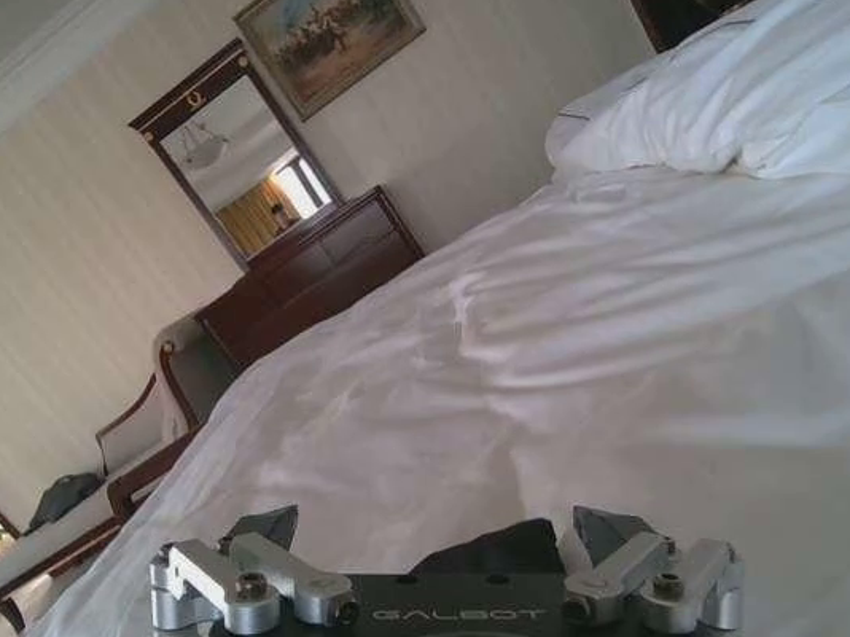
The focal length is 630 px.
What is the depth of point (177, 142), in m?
3.36
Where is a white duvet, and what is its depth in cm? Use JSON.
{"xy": [685, 349], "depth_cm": 41.3}
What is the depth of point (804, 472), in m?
0.26
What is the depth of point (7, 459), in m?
3.96
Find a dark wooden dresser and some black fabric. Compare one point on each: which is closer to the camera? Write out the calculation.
Dark wooden dresser: pixel (355, 246), depth ≈ 310.8 cm
Black fabric: pixel (69, 491), depth ≈ 350.1 cm
Compare the depths: 310.8 < 350.1
Closer to the camera: dark wooden dresser
